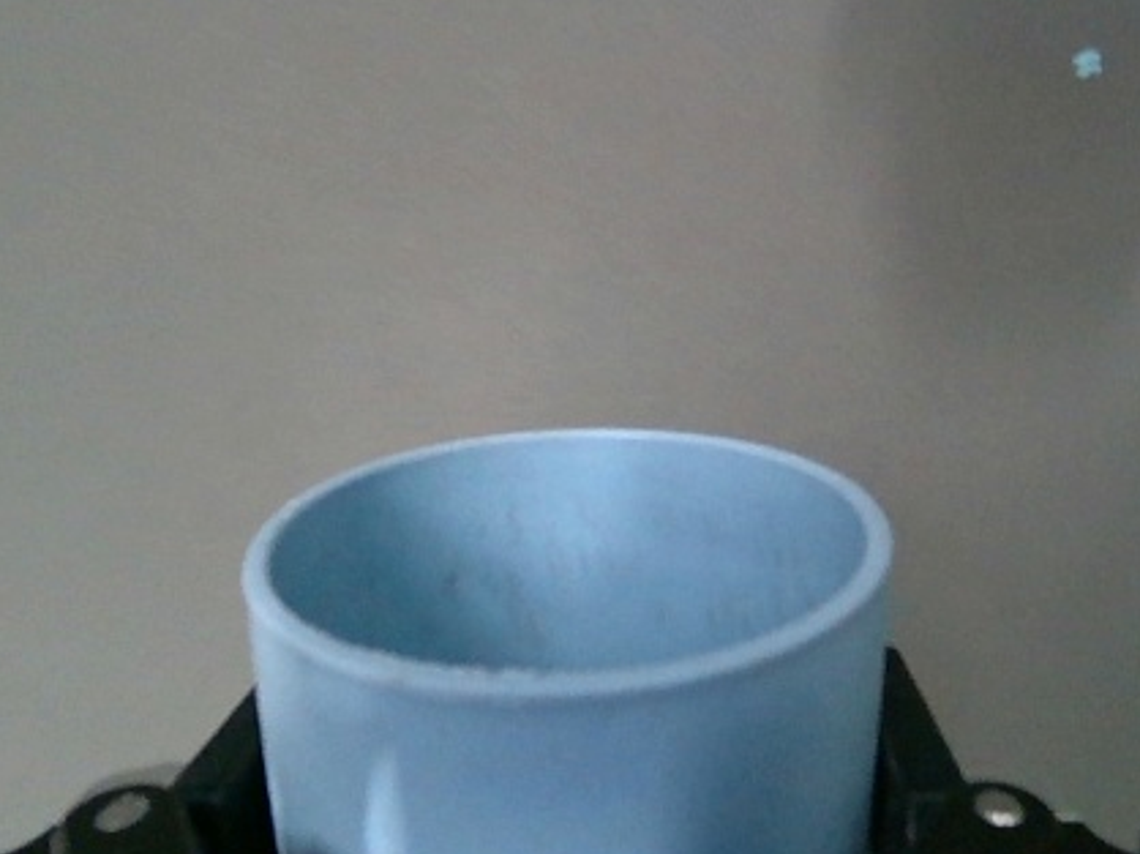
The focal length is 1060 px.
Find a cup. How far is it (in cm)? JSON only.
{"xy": [617, 759], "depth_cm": 9.6}
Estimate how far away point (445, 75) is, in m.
0.31
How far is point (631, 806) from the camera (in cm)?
9.8
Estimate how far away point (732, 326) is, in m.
0.32
